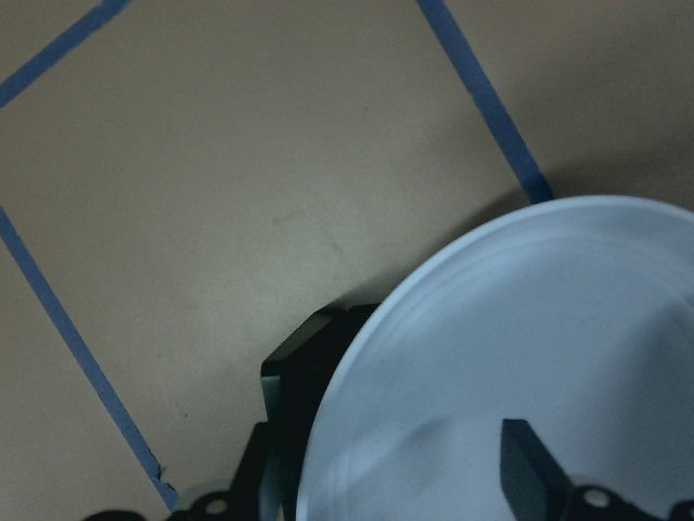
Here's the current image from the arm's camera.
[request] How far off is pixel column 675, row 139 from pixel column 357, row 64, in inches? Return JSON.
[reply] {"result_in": 5.3}
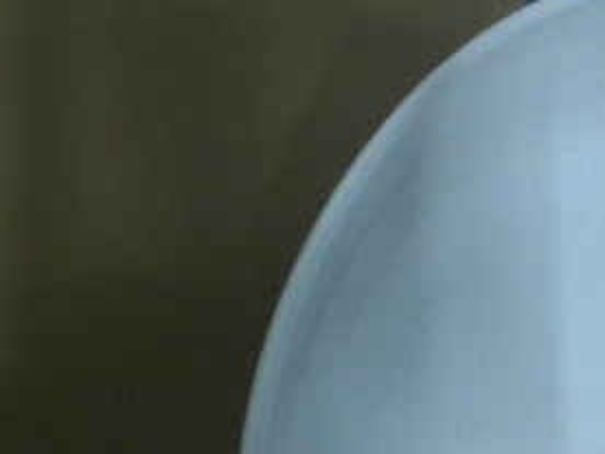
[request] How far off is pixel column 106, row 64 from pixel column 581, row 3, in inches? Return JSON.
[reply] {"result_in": 3.7}
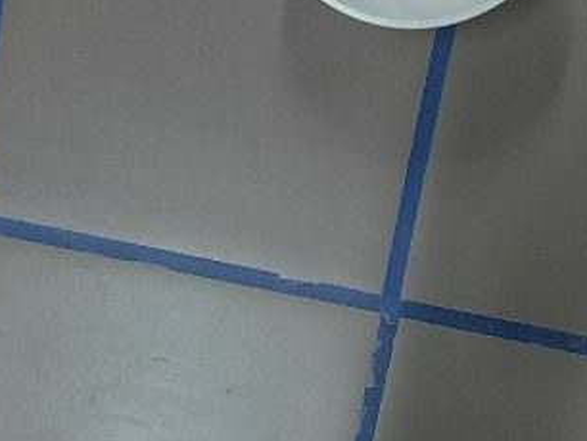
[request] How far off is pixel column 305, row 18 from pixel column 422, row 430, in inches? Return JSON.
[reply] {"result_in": 9.2}
